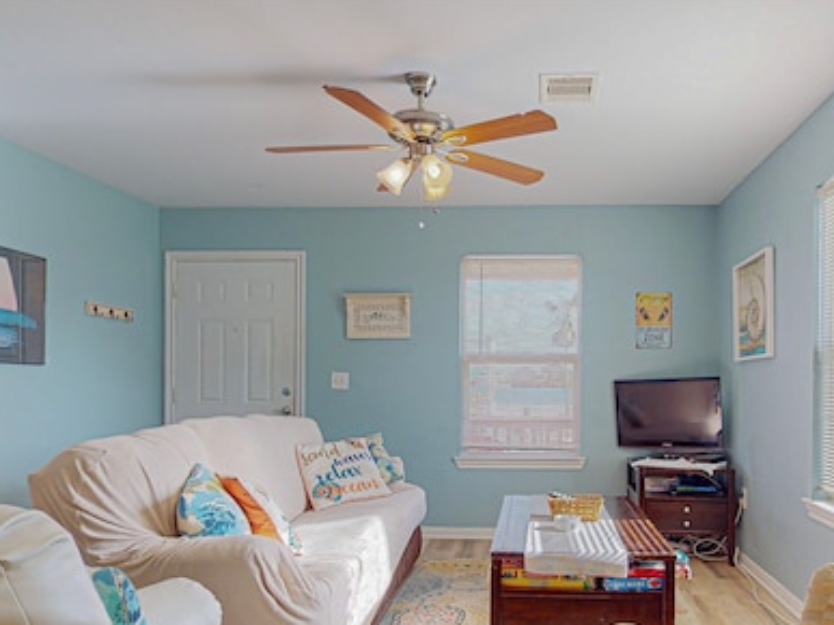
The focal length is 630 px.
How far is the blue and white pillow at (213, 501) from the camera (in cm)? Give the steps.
Opposite edges: (176, 527), (250, 527)
Actual size ≈ 26.5 cm
Apparent size = 250 − 176 = 74 px
Distance from the camera = focal length × actual size / apparent size = 630 × 26.5 / 74 = 225.6 cm
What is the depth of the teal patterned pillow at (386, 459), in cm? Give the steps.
Opposite edges: (374, 433), (400, 483)
Actual size ≈ 34.7 cm
Apparent size = √((400 − 374)² + (483 − 433)²) = 56 px
Distance from the camera = focal length × actual size / apparent size = 630 × 34.7 / 56 = 390.4 cm
